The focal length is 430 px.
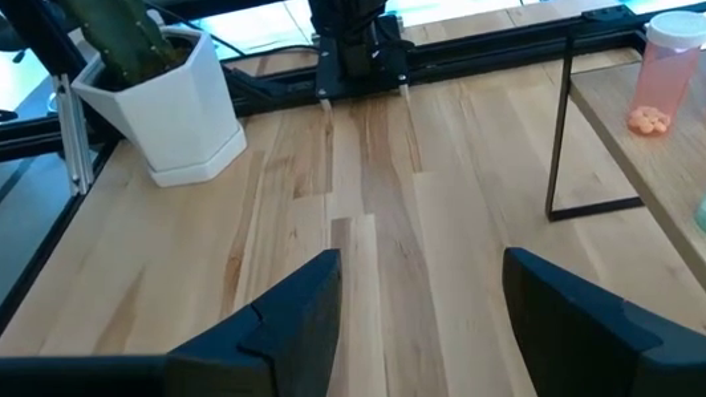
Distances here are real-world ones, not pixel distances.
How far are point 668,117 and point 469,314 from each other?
0.197 m

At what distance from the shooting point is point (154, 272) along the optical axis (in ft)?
1.457

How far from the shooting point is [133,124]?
0.457m

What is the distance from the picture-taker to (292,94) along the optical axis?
1.954ft

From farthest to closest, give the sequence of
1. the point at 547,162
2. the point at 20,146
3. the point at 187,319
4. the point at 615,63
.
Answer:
the point at 20,146, the point at 615,63, the point at 547,162, the point at 187,319

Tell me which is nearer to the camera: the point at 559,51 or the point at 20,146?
the point at 559,51

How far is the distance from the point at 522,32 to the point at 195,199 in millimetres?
489

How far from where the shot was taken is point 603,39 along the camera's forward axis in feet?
1.775

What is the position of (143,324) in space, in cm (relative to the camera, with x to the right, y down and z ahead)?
(-18.7, 11.3, 40.1)

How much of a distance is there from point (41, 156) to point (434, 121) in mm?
568

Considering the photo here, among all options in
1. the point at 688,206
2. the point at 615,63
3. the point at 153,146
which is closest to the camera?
the point at 688,206

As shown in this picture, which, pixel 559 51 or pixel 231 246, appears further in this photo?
pixel 559 51

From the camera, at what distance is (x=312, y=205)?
46.2 centimetres

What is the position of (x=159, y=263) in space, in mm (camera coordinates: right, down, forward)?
(-195, 66, 451)

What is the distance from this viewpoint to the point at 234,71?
57.6cm

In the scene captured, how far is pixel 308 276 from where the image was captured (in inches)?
3.45

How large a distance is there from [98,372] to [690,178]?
0.830 ft

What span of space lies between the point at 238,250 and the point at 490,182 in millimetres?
264

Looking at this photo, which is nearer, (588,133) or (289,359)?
(289,359)

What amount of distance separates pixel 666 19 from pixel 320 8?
0.408 metres

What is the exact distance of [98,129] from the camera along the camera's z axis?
24.24 inches

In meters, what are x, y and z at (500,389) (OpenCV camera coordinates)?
(0.104, 0.134, 0.293)

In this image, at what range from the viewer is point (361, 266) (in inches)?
15.45
